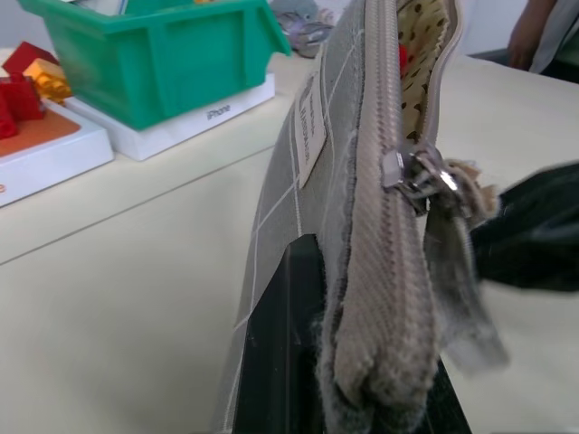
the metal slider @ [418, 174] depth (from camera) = 6.1cm
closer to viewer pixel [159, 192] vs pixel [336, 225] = Pixel [336, 225]
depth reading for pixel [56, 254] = 20.6cm
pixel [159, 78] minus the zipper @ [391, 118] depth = 19.0cm
